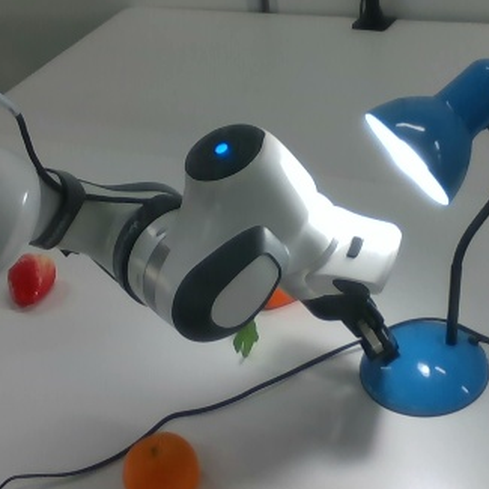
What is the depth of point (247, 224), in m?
0.741
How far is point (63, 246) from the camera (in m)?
0.776
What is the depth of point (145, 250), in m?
0.766
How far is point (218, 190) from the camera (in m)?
0.723
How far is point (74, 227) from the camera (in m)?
0.770
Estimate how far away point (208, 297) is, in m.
0.727
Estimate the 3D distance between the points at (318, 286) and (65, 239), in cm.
22.5
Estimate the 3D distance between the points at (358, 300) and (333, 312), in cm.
2.7
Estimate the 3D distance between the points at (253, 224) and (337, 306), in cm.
16.1
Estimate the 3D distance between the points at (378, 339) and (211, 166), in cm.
27.8
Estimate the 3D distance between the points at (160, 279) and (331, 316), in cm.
20.2
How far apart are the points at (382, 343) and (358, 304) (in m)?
0.050
